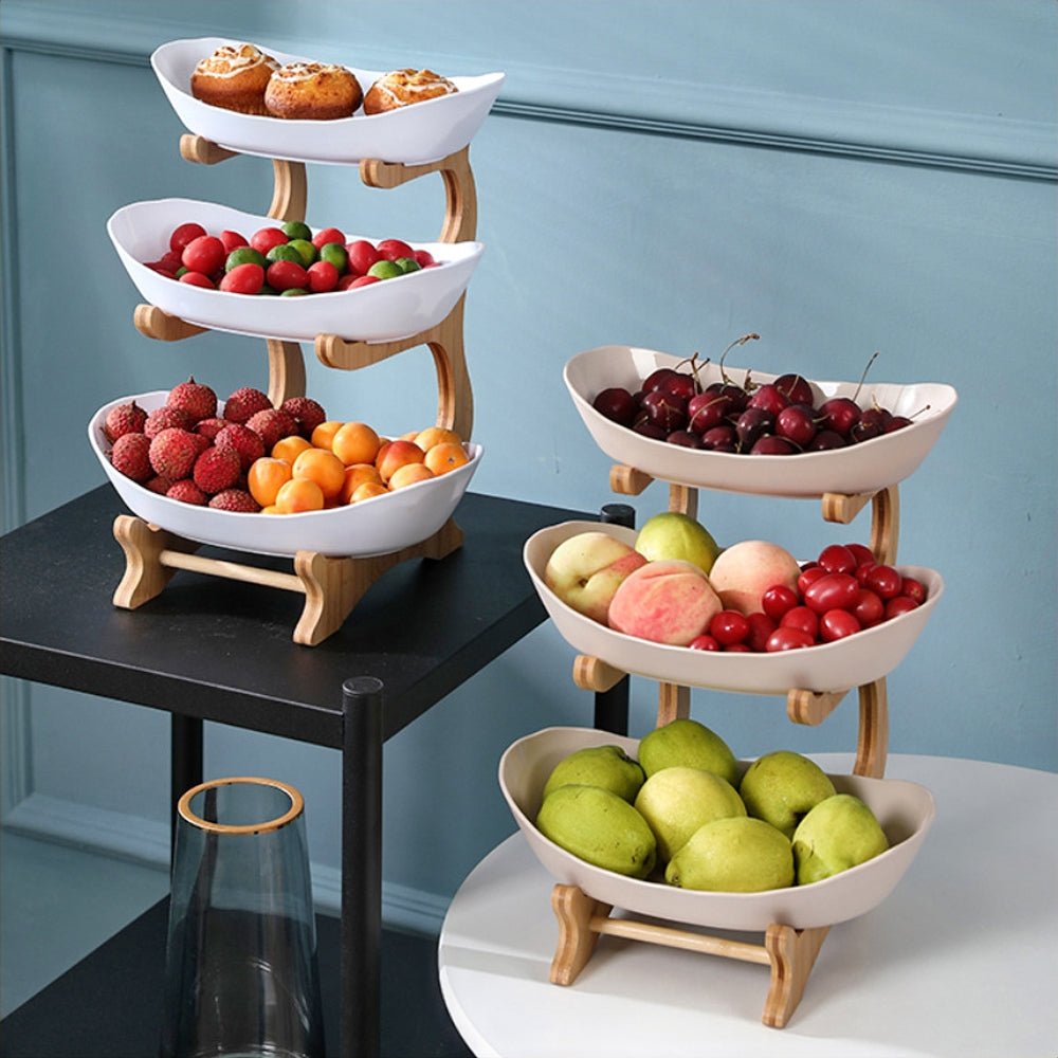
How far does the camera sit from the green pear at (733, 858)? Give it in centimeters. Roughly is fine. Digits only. 176
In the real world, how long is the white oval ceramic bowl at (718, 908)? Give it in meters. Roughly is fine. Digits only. 0.26
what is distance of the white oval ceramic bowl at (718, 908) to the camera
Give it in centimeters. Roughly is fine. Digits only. 176
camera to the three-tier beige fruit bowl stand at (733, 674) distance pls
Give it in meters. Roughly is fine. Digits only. 1.77
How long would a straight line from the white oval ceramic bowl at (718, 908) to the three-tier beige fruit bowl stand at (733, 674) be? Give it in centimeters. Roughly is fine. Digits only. 15
